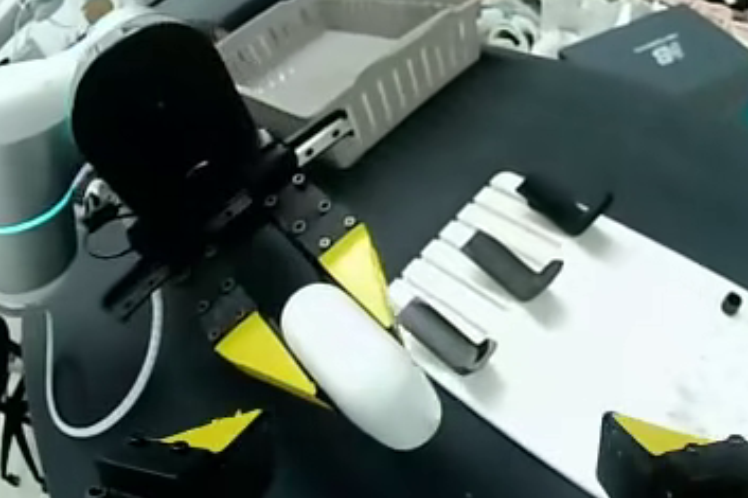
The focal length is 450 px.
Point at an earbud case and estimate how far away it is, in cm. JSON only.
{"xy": [361, 365], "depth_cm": 11.0}
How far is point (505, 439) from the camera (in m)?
0.24
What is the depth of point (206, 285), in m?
0.15
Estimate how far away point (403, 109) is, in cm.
43.2
